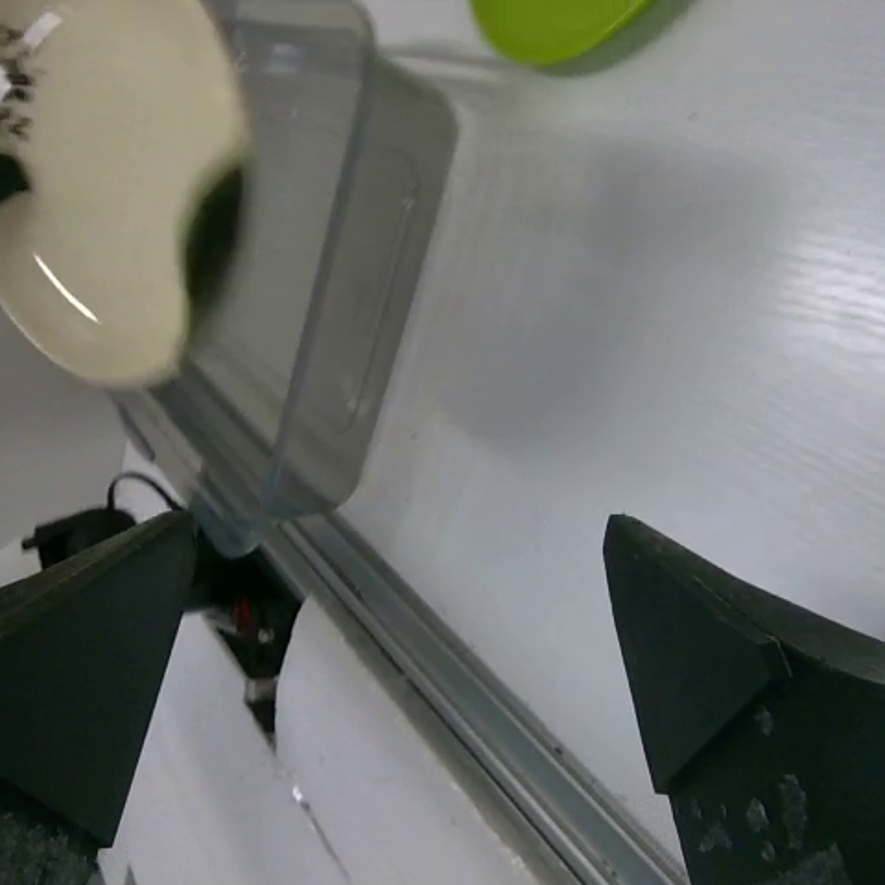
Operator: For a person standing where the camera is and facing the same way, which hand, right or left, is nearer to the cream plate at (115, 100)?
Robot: Left.
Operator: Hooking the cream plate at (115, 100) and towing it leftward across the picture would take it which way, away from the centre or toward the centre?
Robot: Away from the centre.
